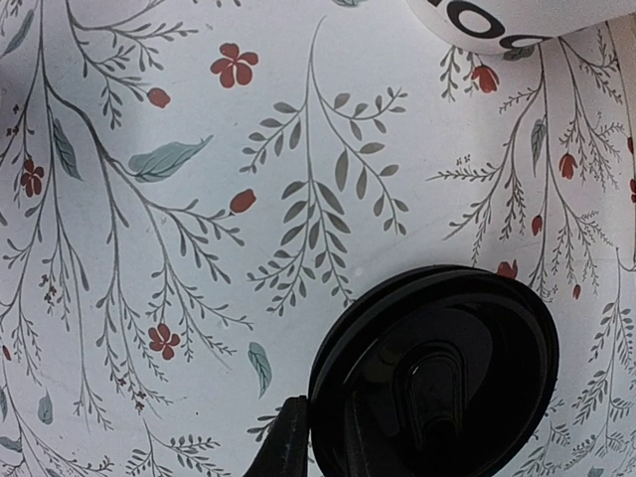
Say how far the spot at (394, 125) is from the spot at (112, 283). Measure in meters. 0.119
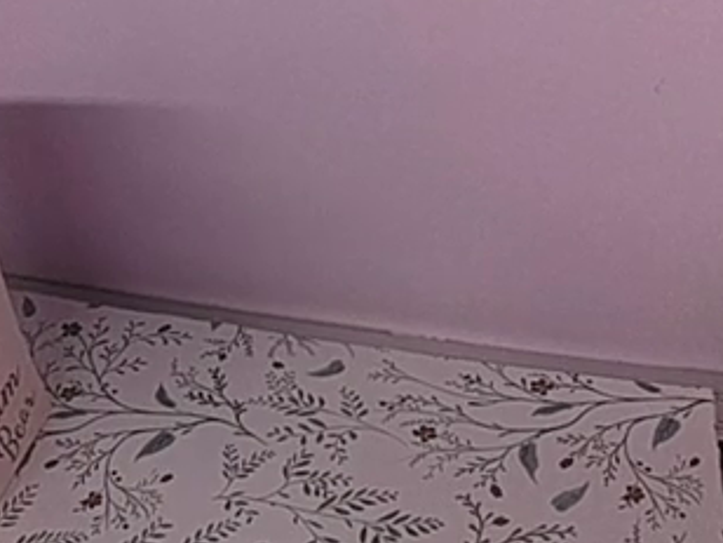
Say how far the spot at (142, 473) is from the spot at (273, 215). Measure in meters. 0.209
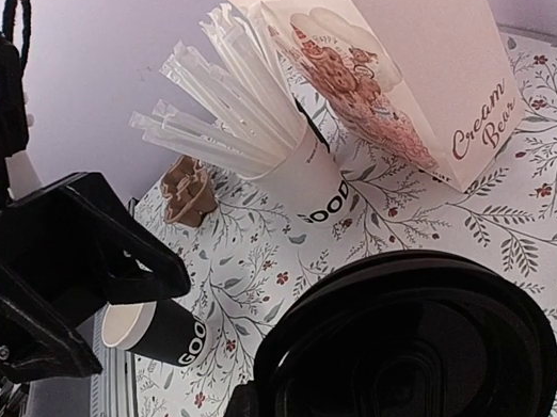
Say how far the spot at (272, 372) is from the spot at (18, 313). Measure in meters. 0.081
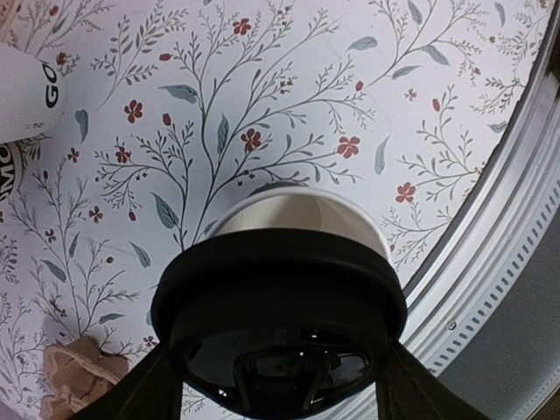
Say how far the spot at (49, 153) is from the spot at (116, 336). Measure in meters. 0.187
